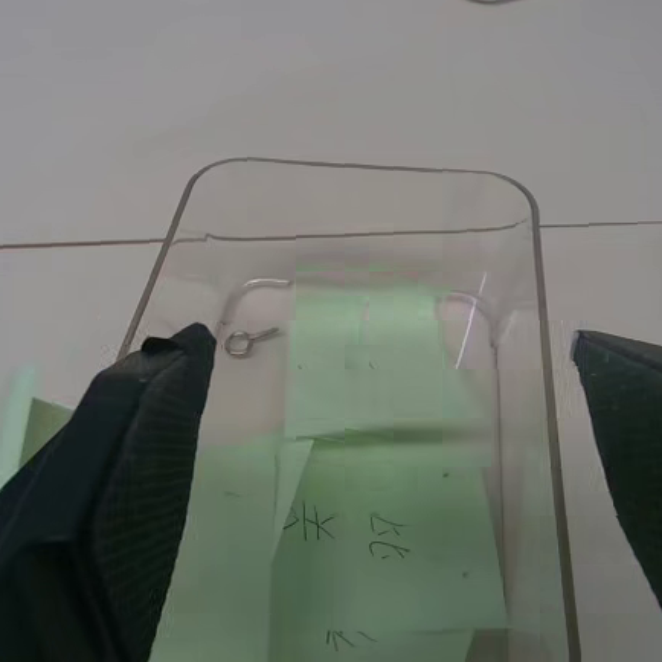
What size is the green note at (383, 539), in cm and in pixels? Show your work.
Real size ≈ 5.7 cm
Opposite edges: (280, 542), (492, 536)
Size in the image = √((492 − 280)² + (542 − 536)²) = 212 px
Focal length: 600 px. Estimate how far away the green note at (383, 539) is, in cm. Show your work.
Distance = focal length × real size / size in the image = 600 × 5.7 / 212 = 16.1 cm
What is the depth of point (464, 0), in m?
0.352
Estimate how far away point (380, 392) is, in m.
0.191
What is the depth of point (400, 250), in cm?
23.1
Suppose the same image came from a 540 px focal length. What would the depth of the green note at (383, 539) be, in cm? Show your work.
Distance = focal length × real size / size in the image = 540 × 5.7 / 212 = 14.5 cm
